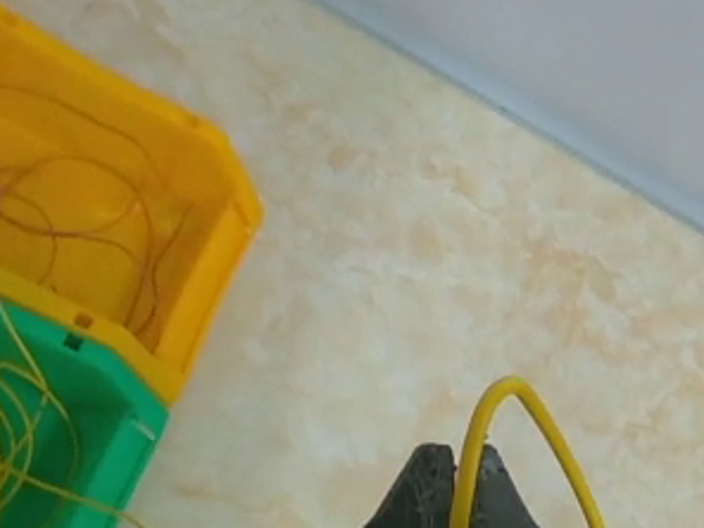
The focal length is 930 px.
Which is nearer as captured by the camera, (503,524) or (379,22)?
(503,524)

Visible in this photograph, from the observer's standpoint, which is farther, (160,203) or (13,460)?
(160,203)

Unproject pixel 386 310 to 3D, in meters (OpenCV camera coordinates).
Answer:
(0.021, 0.028, 0.559)

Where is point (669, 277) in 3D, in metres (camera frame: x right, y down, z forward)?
(0.232, 0.009, 0.661)

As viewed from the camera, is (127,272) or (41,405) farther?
(127,272)

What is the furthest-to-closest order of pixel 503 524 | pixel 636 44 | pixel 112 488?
pixel 636 44 → pixel 112 488 → pixel 503 524

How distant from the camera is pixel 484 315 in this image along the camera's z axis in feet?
1.92

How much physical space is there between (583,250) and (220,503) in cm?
30.7

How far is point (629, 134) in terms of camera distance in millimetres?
650

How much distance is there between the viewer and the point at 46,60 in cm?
44.4

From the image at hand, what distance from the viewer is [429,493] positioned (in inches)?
4.56

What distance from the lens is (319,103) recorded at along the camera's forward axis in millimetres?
587

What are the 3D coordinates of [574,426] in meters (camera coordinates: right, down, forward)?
(0.144, 0.106, 0.587)

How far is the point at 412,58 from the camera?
2.057ft

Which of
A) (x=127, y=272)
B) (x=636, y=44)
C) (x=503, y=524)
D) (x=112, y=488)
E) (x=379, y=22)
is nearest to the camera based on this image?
(x=503, y=524)

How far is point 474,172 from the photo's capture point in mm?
618

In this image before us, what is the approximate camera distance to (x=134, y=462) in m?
0.44

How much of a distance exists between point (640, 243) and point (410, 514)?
0.59 meters

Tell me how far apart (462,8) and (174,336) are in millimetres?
285

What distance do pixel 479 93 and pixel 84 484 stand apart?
36.8 centimetres

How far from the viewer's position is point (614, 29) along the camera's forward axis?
1.871 feet

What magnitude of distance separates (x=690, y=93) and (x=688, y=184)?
9.7cm

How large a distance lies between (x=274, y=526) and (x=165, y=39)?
28.3cm
